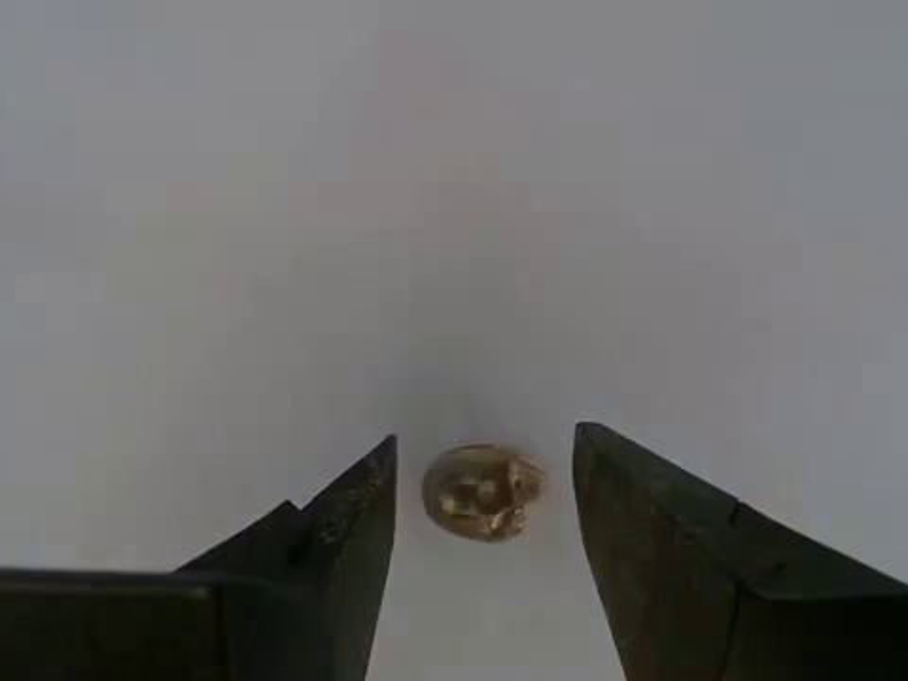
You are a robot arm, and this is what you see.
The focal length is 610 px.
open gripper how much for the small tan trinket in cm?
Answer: 2.1cm
